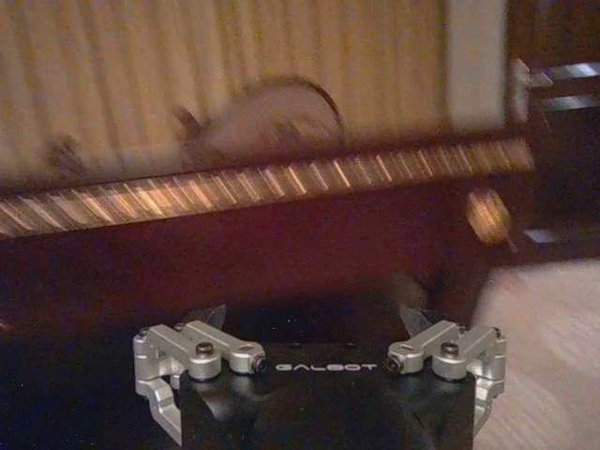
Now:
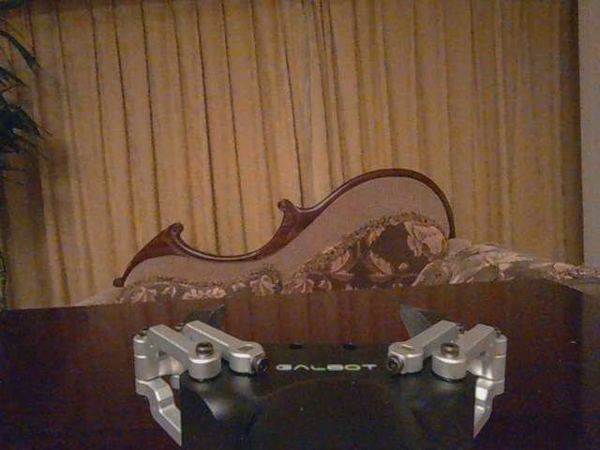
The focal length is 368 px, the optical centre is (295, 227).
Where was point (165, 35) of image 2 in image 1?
out of view
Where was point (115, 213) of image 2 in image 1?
out of view
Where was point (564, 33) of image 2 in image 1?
out of view
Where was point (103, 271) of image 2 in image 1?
out of view
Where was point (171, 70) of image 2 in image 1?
out of view
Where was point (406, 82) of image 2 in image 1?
out of view
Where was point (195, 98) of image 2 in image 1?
out of view
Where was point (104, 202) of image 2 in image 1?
out of view
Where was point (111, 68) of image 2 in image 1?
out of view
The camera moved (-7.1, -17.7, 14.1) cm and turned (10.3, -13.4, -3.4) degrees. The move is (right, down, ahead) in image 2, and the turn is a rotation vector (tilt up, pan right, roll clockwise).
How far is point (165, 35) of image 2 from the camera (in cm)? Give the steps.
Match in image 1: out of view, so can't triangulate
Depth by eye ~ 227.8 cm
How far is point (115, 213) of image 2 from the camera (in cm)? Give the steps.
Match in image 1: out of view, so can't triangulate
Depth by eye ~ 239.2 cm
